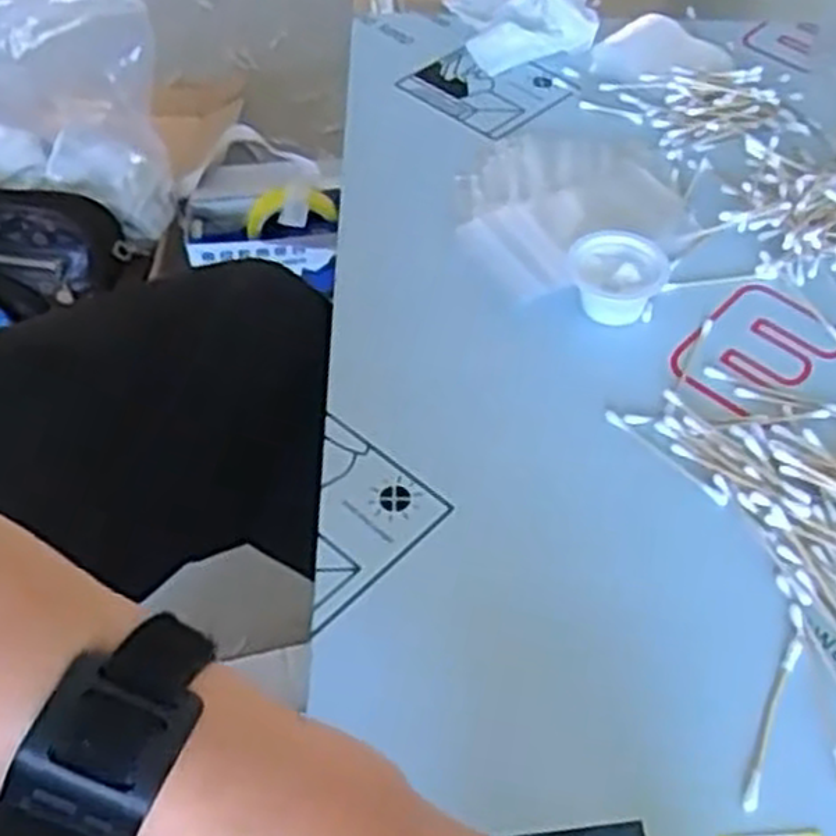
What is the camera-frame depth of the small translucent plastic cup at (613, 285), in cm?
53.4
